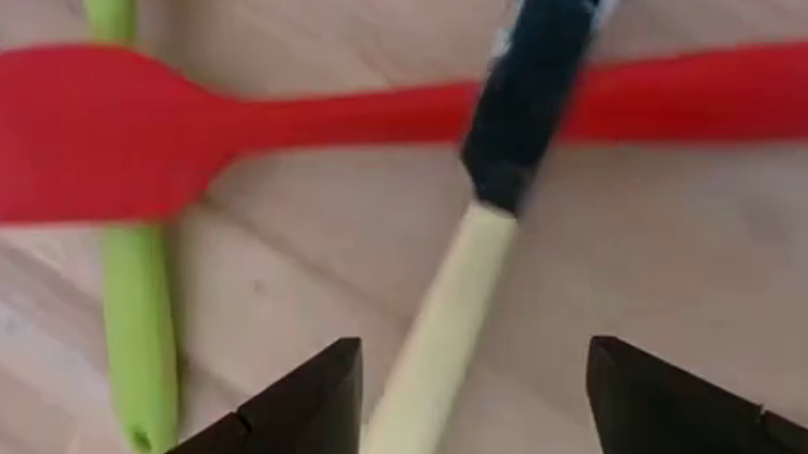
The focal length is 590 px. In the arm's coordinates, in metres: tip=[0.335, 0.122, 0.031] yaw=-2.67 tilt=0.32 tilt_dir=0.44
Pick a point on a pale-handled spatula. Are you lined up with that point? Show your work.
Pale-handled spatula: pixel (441, 318)
Going straight down, the gripper lands at: (506, 289)
Gap right in the image ≈ -0.012 m
Gap up in the image ≈ -0.004 m
Image right, in the arm's axes = (cos(yaw), sin(yaw)) = (cos(-2.67), sin(-2.67)) = (-0.891, -0.454)
Image up, in the arm's axes = (-sin(yaw), cos(yaw)) = (0.454, -0.891)
Move = gap right * image right + gap up * image up = -0.012 * (-0.891, -0.454) + (-0.004) * (0.454, -0.891) = (0.009, 0.009) m
Target = tip + move = (0.335, 0.122) + (0.009, 0.009) = (0.344, 0.131) m
Length of the move = sqrt(0.009^2 + 0.009^2) = 0.013 m
Lined up (within 0.02 m)? 0.013 < 0.02, so yes
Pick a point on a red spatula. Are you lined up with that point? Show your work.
Red spatula: pixel (287, 116)
Going straight down, the gripper lands at: (506, 289)
Gap right in the image ≈ -0.046 m
Gap up in the image ≈ 0.039 m
Image right, in the arm's axes = (cos(yaw), sin(yaw)) = (cos(-2.67), sin(-2.67)) = (-0.891, -0.454)
Image up, in the arm's axes = (-sin(yaw), cos(yaw)) = (0.454, -0.891)
Move = gap right * image right + gap up * image up = -0.046 * (-0.891, -0.454) + 0.039 * (0.454, -0.891) = (0.059, -0.014) m
Target = tip + move = (0.335, 0.122) + (0.059, -0.014) = (0.394, 0.108) m
Length of the move = sqrt(0.059^2 + (-0.014)^2) = 0.061 m
Lined up (within 0.02 m)? 0.061 >= 0.02, so no
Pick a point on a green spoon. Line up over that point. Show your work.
Green spoon: pixel (129, 256)
Going straight down, the gripper lands at: (506, 289)
Gap right in the image ≈ -0.094 m
Gap up in the image ≈ 0.003 m
Image right, in the arm's axes = (cos(yaw), sin(yaw)) = (cos(-2.67), sin(-2.67)) = (-0.891, -0.454)
Image up, in the arm's axes = (-sin(yaw), cos(yaw)) = (0.454, -0.891)
Move = gap right * image right + gap up * image up = -0.094 * (-0.891, -0.454) + 0.003 * (0.454, -0.891) = (0.085, 0.040) m
Target = tip + move = (0.335, 0.122) + (0.085, 0.040) = (0.420, 0.162) m
Length of the move = sqrt(0.085^2 + 0.040^2) = 0.094 m
Already lined up (within 0.02 m)? 0.094 >= 0.02, so no
